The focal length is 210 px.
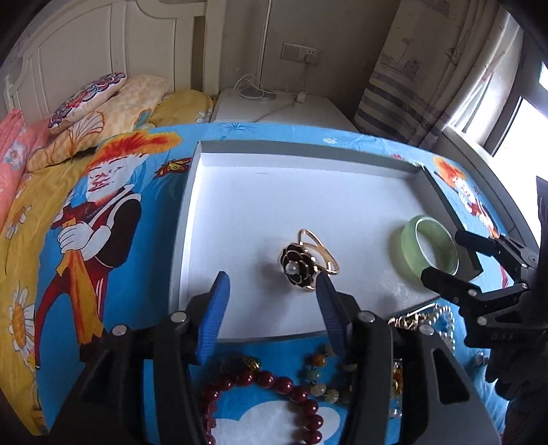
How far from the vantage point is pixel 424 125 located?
480 mm

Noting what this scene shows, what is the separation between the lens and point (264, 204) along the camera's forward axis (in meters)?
0.184

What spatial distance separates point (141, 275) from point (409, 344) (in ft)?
0.546

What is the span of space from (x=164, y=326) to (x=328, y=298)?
0.072m

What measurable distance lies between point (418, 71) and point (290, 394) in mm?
910

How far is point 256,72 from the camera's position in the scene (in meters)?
0.731

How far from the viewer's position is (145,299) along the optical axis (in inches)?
4.75

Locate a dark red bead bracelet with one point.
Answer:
(274, 379)

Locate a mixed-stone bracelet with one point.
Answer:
(318,377)

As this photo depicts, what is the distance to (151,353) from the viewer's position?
0.062 metres

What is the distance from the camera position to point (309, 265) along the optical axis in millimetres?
127

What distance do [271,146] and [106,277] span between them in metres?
0.191

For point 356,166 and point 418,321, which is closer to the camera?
point 418,321

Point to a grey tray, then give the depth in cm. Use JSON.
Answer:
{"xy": [423, 170], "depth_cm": 23.2}

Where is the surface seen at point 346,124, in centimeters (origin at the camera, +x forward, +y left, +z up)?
(69.8, -27.6, 38.0)

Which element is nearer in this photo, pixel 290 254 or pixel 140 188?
pixel 290 254

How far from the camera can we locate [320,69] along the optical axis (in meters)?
0.760

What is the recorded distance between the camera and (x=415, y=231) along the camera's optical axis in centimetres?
16.5

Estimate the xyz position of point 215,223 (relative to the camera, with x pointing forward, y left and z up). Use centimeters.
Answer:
(16.4, 4.6, 0.1)

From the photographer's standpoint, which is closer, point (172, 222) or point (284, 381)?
point (284, 381)
